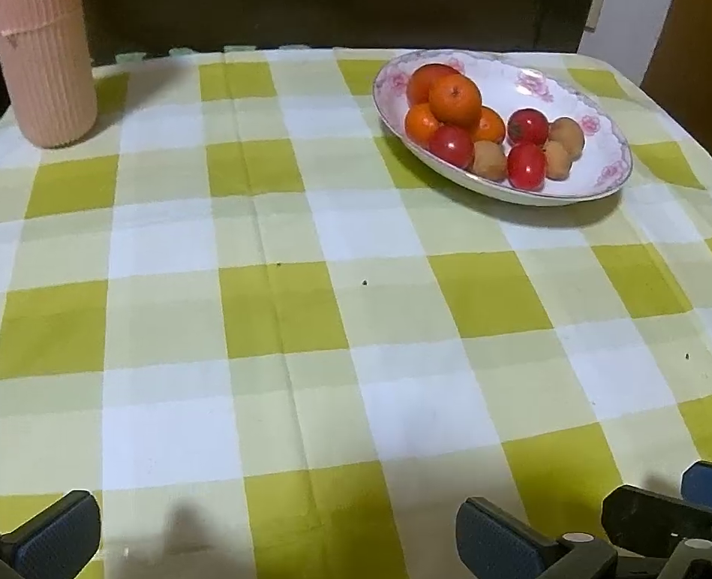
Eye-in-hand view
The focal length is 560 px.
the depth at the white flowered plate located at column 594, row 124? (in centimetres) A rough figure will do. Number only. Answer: 38
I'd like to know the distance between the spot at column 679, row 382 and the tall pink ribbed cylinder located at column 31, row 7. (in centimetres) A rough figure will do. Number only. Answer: 41
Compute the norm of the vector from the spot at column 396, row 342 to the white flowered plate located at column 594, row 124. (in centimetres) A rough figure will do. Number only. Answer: 25
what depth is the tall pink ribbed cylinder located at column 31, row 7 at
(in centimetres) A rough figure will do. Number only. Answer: 25
